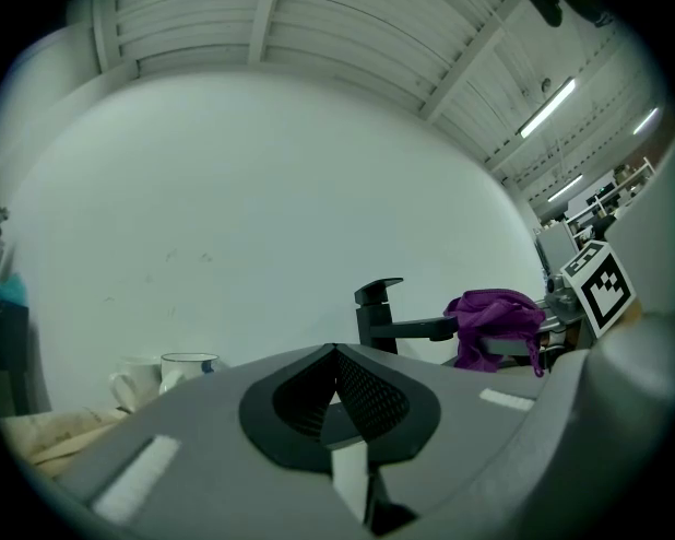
- the spot at pixel <237, 328> z-depth (cm): 22.8
- greater camera distance (the spot at pixel <427, 139>, the spot at pixel <348, 243>): spot at pixel <427, 139>
- the spot at pixel <389, 265> distance to camera (cm): 36.7
- the spot at pixel <228, 201> depth value (cm): 29.1
- nearer item, the spot at pixel <263, 185> vs the spot at pixel <422, 238>: spot at pixel <263, 185>
- estimated 3D distance, the spot at pixel <389, 265> to the spot at pixel <422, 238> (cm): 16.2
